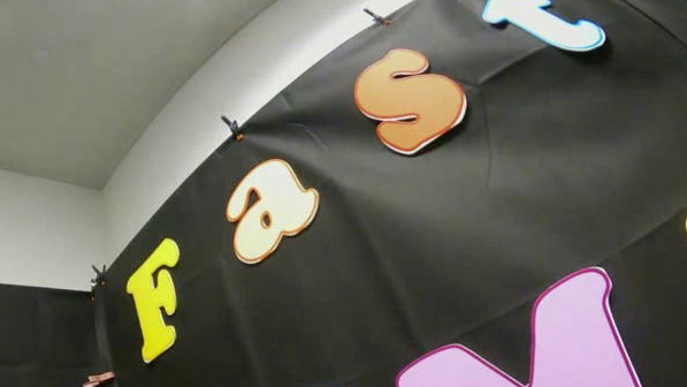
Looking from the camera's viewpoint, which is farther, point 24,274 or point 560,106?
point 24,274

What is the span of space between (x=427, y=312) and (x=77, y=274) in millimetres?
1872

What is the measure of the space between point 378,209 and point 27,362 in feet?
3.536

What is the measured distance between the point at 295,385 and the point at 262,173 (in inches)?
19.46

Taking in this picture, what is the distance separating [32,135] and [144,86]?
79.1 cm

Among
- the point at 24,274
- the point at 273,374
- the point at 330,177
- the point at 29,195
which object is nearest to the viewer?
the point at 273,374

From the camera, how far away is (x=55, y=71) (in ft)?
4.891

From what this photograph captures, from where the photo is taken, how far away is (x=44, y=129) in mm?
1695

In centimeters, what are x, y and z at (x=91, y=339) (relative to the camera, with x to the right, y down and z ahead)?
(-80.7, 48.8, 88.4)

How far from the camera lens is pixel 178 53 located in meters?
1.822

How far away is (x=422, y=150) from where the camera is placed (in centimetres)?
60.2

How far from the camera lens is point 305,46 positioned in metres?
1.486

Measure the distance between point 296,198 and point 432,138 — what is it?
28.2cm

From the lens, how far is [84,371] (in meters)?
0.772

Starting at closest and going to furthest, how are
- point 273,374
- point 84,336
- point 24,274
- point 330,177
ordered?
point 273,374, point 330,177, point 84,336, point 24,274

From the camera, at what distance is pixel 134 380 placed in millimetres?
741

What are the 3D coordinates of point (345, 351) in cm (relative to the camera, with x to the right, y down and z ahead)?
(0.9, 26.6, 50.4)

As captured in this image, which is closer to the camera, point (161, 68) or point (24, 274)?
point (24, 274)

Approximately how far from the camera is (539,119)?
0.512 m

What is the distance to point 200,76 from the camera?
1922 mm

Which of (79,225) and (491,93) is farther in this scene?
(79,225)

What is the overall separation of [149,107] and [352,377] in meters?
2.136

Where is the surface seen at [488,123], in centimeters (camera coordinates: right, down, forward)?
(23.3, -13.9, 55.6)
